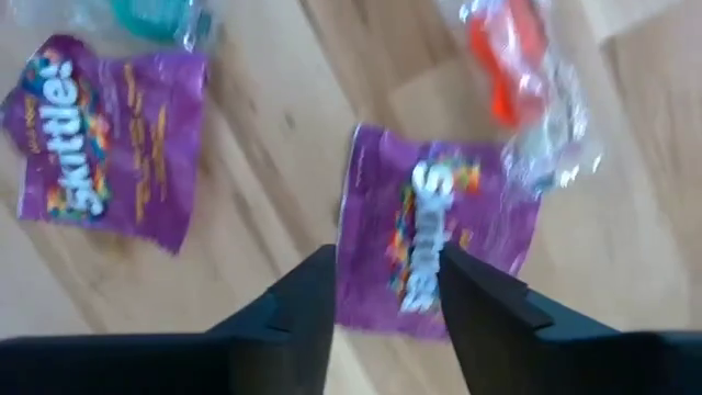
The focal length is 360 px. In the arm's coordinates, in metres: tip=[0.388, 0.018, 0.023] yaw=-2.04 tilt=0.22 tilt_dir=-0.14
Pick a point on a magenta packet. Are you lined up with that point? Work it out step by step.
Magenta packet: at (103, 114)
Where the gripper would land: (388, 237)
Offset right in the image ≈ -0.104 m
Offset up in the image ≈ 0.045 m
Image right, in the arm's axes = (cos(yaw), sin(yaw)) = (cos(-2.04), sin(-2.04)) = (-0.452, -0.892)
Image up, in the arm's axes = (-sin(yaw), cos(yaw)) = (0.892, -0.452)
Move = offset right * image right + offset up * image up = -0.104 * (-0.452, -0.892) + 0.045 * (0.892, -0.452) = (0.087, 0.072) m
Target = tip + move = (0.388, 0.018) + (0.087, 0.072) = (0.475, 0.090) m
Length of the move = sqrt(0.087^2 + 0.072^2) = 0.113 m
Lined up (within 0.02 m)? 0.113 >= 0.02, so no
